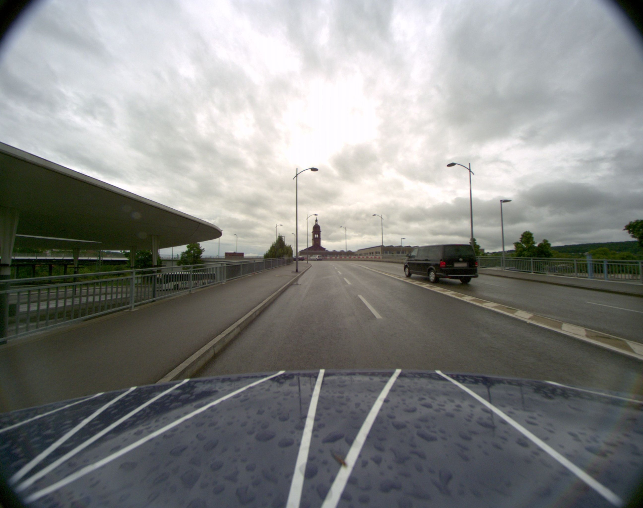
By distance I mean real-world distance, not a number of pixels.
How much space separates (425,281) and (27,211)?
20.4 m

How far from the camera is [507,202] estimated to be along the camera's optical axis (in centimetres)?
1918

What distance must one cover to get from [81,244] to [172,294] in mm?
35971

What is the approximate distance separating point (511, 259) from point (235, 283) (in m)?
19.1

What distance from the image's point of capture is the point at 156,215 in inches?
558

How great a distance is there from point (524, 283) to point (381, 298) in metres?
9.36

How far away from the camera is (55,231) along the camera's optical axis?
17.1 meters

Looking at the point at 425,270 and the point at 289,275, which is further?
the point at 289,275

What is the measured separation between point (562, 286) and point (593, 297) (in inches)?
94.8

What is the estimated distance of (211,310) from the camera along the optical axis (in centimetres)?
628

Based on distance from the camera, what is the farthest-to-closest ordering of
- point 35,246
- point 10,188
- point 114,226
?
point 35,246, point 114,226, point 10,188

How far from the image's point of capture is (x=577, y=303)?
7374 mm

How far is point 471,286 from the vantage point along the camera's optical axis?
1102cm

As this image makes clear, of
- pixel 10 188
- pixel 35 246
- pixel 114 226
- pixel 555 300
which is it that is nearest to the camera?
pixel 555 300

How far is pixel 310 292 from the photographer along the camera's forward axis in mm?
9996

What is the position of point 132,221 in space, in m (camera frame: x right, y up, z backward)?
(-11.93, 2.20, -14.15)

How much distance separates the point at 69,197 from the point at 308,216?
31.2 metres

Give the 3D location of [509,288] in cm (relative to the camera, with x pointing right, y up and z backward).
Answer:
(860, -145, -1040)

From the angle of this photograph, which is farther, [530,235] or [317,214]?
[317,214]

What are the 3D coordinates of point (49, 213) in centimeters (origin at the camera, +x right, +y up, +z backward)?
(-1387, 215, -1145)

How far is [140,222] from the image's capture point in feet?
47.9

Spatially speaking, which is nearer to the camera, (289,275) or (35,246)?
(289,275)

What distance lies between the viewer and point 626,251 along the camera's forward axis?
69.7 metres
